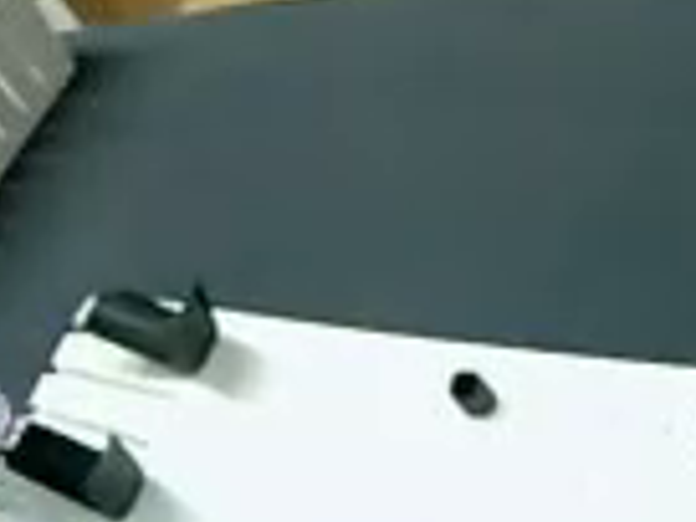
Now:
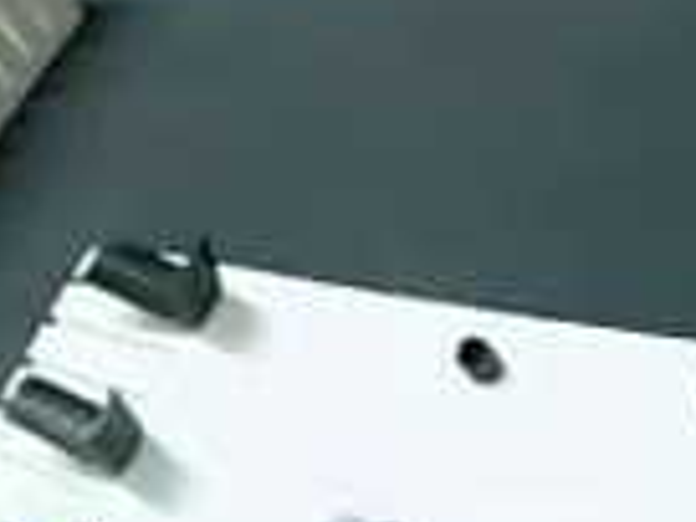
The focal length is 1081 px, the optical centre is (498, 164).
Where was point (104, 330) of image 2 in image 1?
[103, 377]
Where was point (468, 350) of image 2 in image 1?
[461, 384]
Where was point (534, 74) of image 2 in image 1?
[520, 109]
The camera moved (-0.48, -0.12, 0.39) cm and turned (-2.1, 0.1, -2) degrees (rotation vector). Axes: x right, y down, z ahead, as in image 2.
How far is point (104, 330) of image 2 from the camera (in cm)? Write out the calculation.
In image 1: (103, 377)
Lens distortion: too large to triangulate
Depth ≈ 39.2 cm
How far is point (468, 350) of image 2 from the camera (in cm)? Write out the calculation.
In image 1: (461, 384)
Lens distortion: small
Corrected for the turn = (461, 384) rotated by (2.1, -0.1, 2) degrees = (452, 342)
Shift in x = 452 − 468 = -16 px
Pixels from centre = 452 − 498 = -46 px
Depth = (focal length × move right − pixels from centre × move ahead) / shift = (1081 × (-0.48) − (-46) × 0.39) / (-16) = (-518.88 − (-17.94)) / (-16) = -500.94 / (-16) = 31.3 cm
